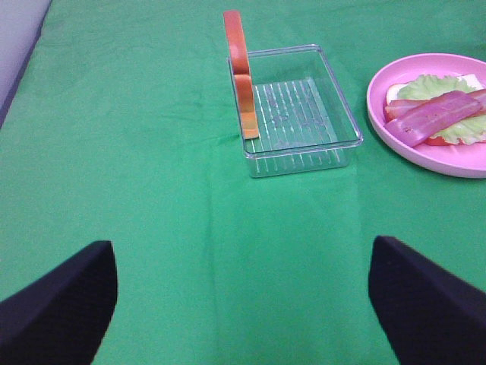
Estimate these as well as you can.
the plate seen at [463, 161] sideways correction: Right: 10.3 inches.
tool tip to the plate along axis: 12.1 inches.
